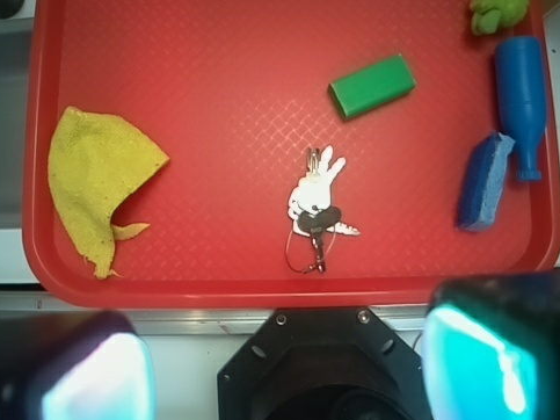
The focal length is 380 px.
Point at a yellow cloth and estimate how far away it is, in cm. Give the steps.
Location: (95, 178)
Endpoints: (79, 252), (119, 118)
Span in pixels = sqrt((119 - 79)^2 + (252 - 118)^2) = 140 px
Actual span ≈ 11.6 cm
Distance = focal length * actual span / span in pixels = 380 * 11.6 / 140 = 31.5 cm
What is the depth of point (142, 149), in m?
0.31
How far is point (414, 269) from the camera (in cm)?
31.1
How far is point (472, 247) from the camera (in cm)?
31.3
